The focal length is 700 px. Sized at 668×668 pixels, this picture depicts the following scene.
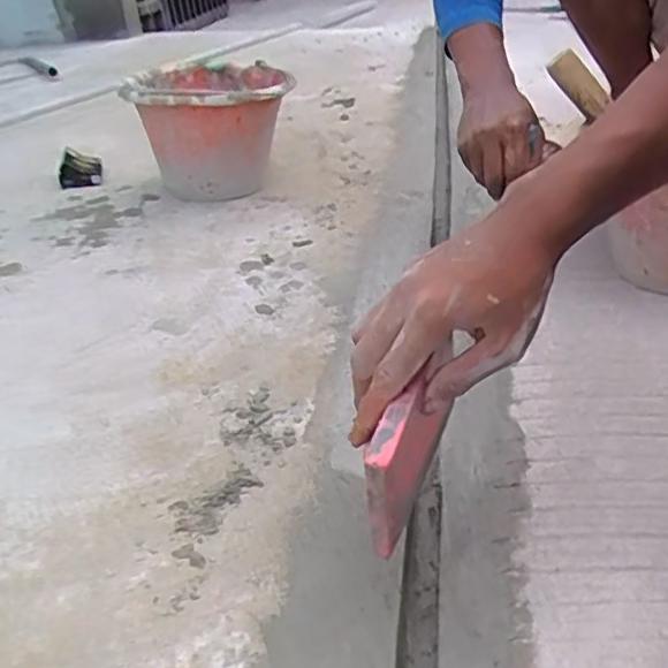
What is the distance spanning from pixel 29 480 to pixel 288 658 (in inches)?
9.95

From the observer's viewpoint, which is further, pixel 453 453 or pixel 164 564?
pixel 453 453

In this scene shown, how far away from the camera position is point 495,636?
0.421 m

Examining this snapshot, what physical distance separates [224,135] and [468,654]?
2.519 ft

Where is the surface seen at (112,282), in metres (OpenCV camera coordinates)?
(-0.258, -0.060, 0.815)

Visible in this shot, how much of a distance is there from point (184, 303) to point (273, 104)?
0.383 meters

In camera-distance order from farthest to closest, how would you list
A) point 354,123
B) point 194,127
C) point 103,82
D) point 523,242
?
point 103,82, point 354,123, point 194,127, point 523,242

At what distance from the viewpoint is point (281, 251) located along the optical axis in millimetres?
881

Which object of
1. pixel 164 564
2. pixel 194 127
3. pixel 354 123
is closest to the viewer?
pixel 164 564

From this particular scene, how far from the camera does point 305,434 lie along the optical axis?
0.581 m

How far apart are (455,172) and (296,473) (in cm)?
74.8

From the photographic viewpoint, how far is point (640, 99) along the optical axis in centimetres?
41.0

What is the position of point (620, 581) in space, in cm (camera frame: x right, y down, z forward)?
(18.1, 15.6, 44.2)

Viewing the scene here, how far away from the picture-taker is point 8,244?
89.6 cm

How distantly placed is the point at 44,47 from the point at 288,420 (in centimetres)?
171.5

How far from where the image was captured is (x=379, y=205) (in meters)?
1.022

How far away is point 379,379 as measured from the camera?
0.405 m

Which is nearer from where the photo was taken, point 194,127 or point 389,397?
point 389,397

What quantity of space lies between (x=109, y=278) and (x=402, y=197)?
17.75 inches

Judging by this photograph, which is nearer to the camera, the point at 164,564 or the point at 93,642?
the point at 93,642

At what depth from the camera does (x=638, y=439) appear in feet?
1.815

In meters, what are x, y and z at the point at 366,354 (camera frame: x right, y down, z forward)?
(0.020, 0.012, 0.420)

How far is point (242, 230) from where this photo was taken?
931 millimetres
